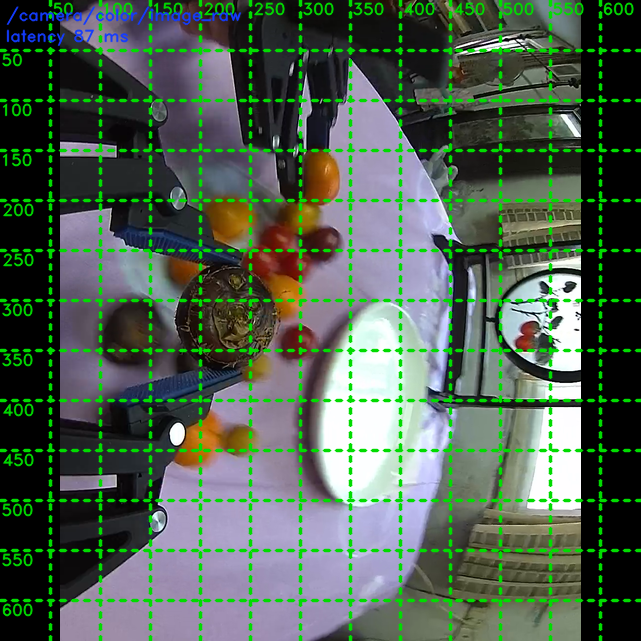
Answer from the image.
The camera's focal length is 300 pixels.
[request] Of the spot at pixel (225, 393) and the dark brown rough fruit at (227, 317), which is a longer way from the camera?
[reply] Between the dark brown rough fruit at (227, 317) and the spot at pixel (225, 393), the one that lies farther from the camera is the spot at pixel (225, 393).
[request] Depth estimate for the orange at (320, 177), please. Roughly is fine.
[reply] The z-distance from the camera to the orange at (320, 177) is 204 millimeters.
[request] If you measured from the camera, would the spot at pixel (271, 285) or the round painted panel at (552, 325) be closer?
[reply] Depth-wise, of the spot at pixel (271, 285) and the round painted panel at (552, 325), the nearer is the spot at pixel (271, 285).
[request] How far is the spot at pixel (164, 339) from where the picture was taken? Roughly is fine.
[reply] The estimated depth of the spot at pixel (164, 339) from the camera is 191 millimeters.
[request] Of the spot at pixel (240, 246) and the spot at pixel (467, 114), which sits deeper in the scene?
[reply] Depth comparison of the spot at pixel (240, 246) and the spot at pixel (467, 114): the farther is the spot at pixel (467, 114).
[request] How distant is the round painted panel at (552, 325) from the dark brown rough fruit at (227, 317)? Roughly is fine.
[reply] The straight-line distance between the dark brown rough fruit at (227, 317) and the round painted panel at (552, 325) is 581 millimeters.
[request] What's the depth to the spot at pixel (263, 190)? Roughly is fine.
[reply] The spot at pixel (263, 190) lies at roughly 265 millimeters from the camera.
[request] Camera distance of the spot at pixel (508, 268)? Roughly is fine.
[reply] The spot at pixel (508, 268) lies at roughly 1123 millimeters from the camera.
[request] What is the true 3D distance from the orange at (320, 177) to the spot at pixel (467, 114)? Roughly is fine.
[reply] The distance separating the orange at (320, 177) and the spot at pixel (467, 114) is roughly 1979 millimeters.
